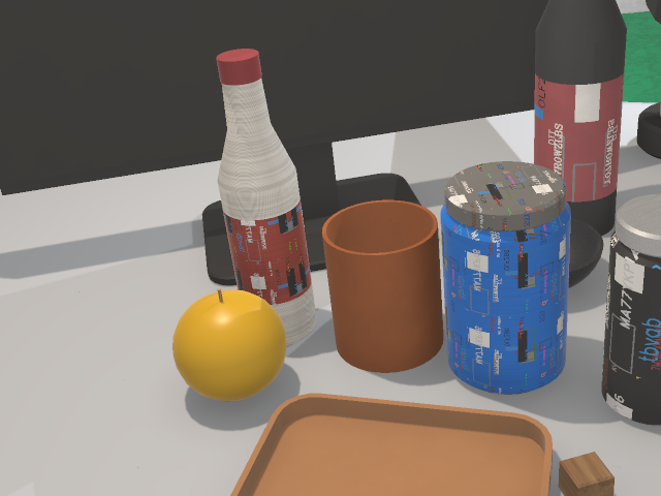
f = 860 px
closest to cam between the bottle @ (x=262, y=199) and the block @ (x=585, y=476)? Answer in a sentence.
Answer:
Checking the bottle @ (x=262, y=199) against the block @ (x=585, y=476), the one with less depth is the block.
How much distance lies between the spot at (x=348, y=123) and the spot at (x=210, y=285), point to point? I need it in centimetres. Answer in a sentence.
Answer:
As the crow flies, the spot at (x=348, y=123) to the spot at (x=210, y=285) is 20.0 cm.
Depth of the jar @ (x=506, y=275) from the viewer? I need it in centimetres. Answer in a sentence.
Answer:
Seen from the camera, the jar @ (x=506, y=275) lies at a depth of 55.4 cm.
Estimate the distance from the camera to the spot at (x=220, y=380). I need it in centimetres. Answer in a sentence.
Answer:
From the viewpoint of this photo, the spot at (x=220, y=380) is 59.8 cm away.
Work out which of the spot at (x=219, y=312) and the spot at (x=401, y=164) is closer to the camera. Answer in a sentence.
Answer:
Depth-wise, of the spot at (x=219, y=312) and the spot at (x=401, y=164), the nearer is the spot at (x=219, y=312).
